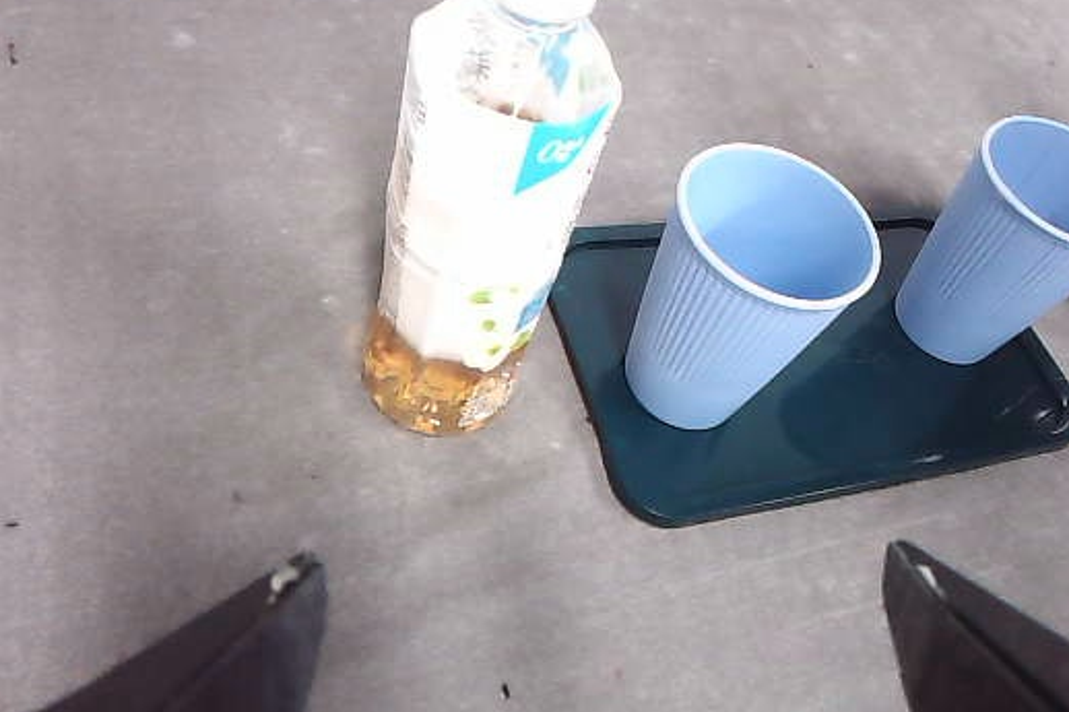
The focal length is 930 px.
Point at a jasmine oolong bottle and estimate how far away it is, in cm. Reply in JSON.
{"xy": [488, 184], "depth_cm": 26.7}
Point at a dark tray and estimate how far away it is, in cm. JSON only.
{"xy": [838, 422], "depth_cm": 44.4}
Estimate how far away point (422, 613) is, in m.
0.344
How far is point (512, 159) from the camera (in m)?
0.261
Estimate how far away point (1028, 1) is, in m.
0.756
